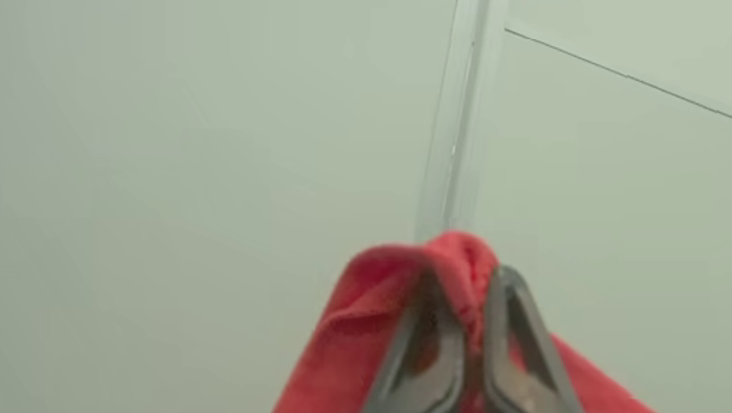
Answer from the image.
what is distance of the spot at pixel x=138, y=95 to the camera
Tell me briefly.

694 mm or so.

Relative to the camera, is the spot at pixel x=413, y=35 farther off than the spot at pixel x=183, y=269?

Yes

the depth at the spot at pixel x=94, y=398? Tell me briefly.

Looks like 649 mm.

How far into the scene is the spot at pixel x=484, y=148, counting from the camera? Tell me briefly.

785 mm or so.

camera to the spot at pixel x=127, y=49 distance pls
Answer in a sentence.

It's roughly 696 mm from the lens.

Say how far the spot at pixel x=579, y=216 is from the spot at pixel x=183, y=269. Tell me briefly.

Somewhere around 462 mm.

